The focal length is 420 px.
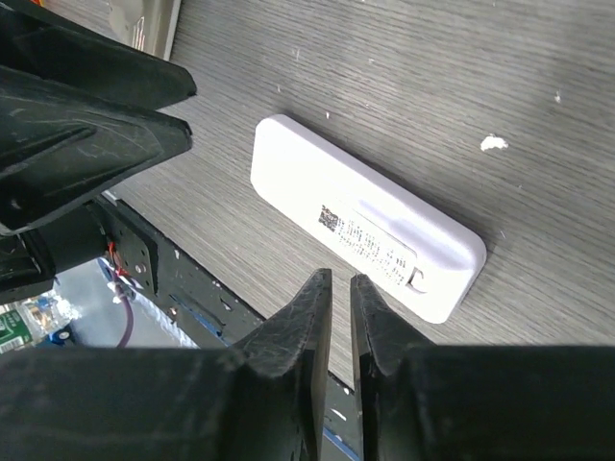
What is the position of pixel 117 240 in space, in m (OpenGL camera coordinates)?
(-0.194, -0.010, -0.448)

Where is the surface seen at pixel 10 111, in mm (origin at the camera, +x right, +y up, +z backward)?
(-104, 42, -156)

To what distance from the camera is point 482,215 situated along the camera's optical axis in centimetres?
16.6

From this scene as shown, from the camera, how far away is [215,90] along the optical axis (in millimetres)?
258

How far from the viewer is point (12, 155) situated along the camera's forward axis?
166 millimetres

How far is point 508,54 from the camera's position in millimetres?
137

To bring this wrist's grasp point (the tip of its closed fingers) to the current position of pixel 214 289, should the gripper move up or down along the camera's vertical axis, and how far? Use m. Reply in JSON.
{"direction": "down", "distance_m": 0.033}

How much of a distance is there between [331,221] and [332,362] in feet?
0.41

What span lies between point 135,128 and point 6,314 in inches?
28.59

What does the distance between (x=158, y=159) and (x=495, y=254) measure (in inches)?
5.82

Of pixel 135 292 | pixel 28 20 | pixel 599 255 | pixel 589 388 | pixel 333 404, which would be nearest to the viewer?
pixel 589 388

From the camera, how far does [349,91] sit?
0.19 meters

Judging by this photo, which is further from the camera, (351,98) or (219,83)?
(219,83)

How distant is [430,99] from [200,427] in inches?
6.14

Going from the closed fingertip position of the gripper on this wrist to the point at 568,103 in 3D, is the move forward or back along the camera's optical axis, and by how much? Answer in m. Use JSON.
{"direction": "back", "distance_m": 0.019}

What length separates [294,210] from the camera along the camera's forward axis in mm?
215

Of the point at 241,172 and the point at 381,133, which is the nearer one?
the point at 381,133

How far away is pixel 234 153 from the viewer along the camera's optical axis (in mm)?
269

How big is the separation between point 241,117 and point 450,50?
13.6 cm

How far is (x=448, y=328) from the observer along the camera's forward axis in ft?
0.66

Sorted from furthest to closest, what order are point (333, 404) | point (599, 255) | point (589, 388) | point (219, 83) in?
point (333, 404), point (219, 83), point (599, 255), point (589, 388)

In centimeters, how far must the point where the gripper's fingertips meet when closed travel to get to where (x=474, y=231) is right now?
6.6

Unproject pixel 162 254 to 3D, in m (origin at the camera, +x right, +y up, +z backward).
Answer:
(-0.136, -0.023, -0.407)

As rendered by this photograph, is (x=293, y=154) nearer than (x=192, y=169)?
Yes

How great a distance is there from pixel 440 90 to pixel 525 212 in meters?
0.06

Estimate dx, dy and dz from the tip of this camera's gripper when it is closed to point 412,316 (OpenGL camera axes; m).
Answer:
(0.044, -0.028, -0.065)

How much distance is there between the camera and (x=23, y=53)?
0.19 meters
